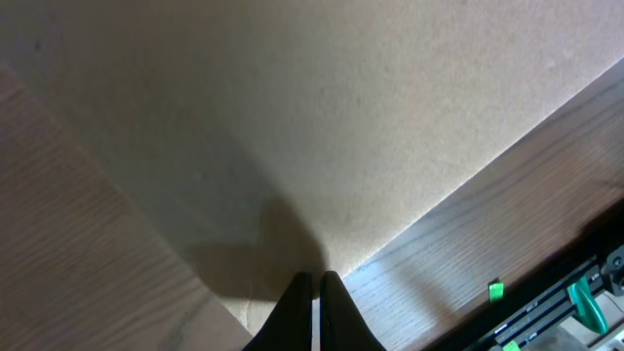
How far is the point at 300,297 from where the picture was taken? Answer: 75 mm
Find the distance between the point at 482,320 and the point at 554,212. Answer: 128 mm
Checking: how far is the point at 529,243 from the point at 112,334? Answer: 371 mm
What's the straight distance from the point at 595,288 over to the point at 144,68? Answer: 443 mm
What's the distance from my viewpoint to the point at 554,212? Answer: 302 mm
